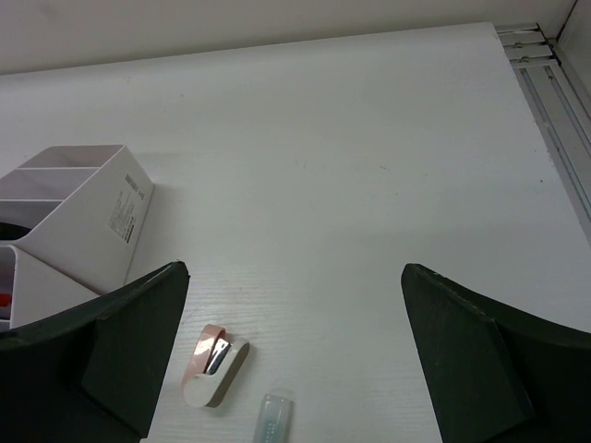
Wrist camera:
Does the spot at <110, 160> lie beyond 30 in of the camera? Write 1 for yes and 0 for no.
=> 0
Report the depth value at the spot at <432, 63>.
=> I'd estimate 476 mm.
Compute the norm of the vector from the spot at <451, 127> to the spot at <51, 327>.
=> I get 436 mm.
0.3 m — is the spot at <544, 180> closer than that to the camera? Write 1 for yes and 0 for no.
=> 0
